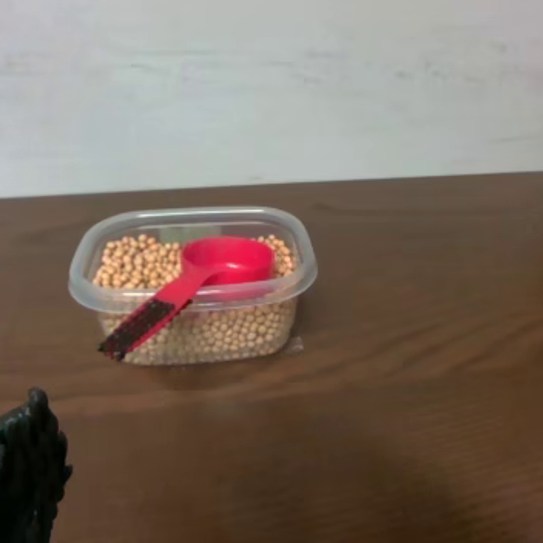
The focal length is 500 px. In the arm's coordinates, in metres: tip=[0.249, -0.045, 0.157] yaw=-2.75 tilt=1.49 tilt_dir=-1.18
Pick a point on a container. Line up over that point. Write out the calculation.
Container: at (233, 326)
Where the gripper would land: below the image
Gap right in the image ≈ -0.041 m
Gap up in the image ≈ 0.197 m
Image right, in the arm's axes = (cos(yaw), sin(yaw)) = (cos(-2.75), sin(-2.75)) = (-0.924, -0.382)
Image up, in the arm's axes = (-sin(yaw), cos(yaw)) = (0.382, -0.924)
Move = gap right · image right + gap up · image up = -0.041 · (-0.924, -0.382) + 0.197 · (0.382, -0.924) = (0.113, -0.166) m
New position = tip + move = (0.249, -0.045) + (0.113, -0.166) = (0.362, -0.211) m
Distance to move = √(0.113² + (-0.166)²) = 0.201 m
Lined up already (within 0.02 m)? 0.201 ≥ 0.02, so no
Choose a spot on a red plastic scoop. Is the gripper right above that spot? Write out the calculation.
Red plastic scoop: at (233, 258)
Where the gripper would land: below the image
Gap right in the image ≈ -0.046 m
Gap up in the image ≈ 0.250 m
Image right, in the arm's axes = (cos(yaw), sin(yaw)) = (cos(-2.75), sin(-2.75)) = (-0.924, -0.382)
Image up, in the arm's axes = (-sin(yaw), cos(yaw)) = (0.382, -0.924)
Move = gap right · image right + gap up · image up = -0.046 · (-0.924, -0.382) + 0.250 · (0.382, -0.924) = (0.138, -0.213) m
New position = tip + move = (0.249, -0.045) + (0.138, -0.213) = (0.387, -0.258) m
Distance to move = √(0.138² + (-0.213)²) = 0.254 m
Lined up (within 0.02 m)? 0.254 ≥ 0.02, so no
